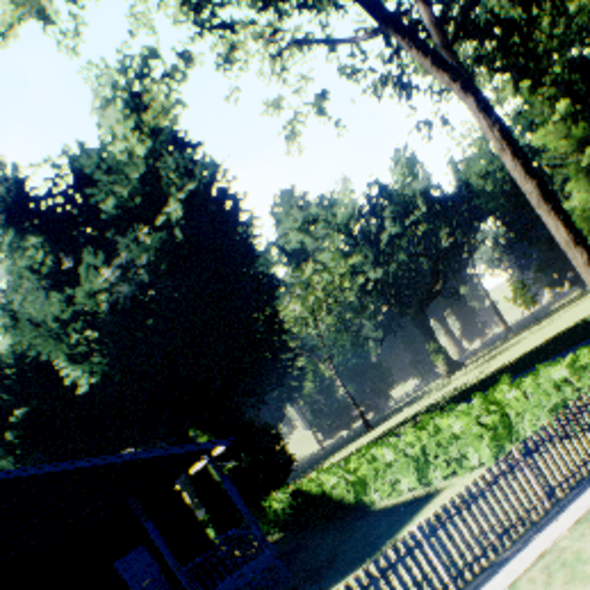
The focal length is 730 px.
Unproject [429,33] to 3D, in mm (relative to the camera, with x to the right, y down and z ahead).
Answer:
(3707, -6677, 20283)

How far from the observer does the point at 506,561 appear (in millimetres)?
10433

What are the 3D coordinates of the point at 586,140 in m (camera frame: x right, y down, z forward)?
(27.23, -14.00, 67.26)

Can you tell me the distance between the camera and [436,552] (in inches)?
425

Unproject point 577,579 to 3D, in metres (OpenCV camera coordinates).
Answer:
(3.49, 3.52, 8.16)

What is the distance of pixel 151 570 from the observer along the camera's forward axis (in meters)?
24.5

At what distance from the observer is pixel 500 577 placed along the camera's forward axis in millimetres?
9943

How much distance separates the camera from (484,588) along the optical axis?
990 cm

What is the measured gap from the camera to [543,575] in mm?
8979

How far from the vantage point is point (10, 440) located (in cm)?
3774

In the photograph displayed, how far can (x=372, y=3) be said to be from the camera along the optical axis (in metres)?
18.4

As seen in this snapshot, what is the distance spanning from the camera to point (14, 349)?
1563 inches
